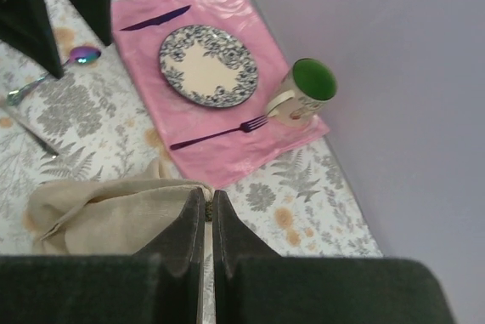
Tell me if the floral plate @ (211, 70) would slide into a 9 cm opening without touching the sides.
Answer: no
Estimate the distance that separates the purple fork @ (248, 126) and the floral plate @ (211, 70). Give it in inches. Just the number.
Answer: 5.8
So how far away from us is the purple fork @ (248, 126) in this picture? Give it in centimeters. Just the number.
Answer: 68.9
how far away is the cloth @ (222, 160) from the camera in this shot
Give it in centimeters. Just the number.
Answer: 63.6
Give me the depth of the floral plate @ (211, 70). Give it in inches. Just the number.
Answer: 28.4
